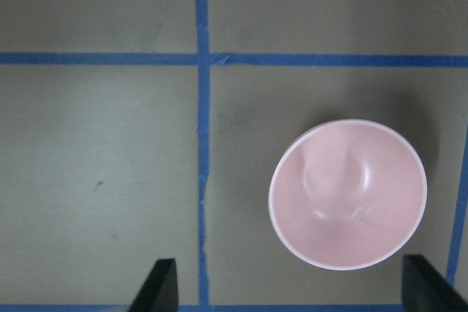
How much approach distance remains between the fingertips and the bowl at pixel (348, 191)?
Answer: About 16.8 centimetres.
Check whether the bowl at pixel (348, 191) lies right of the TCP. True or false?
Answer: True.
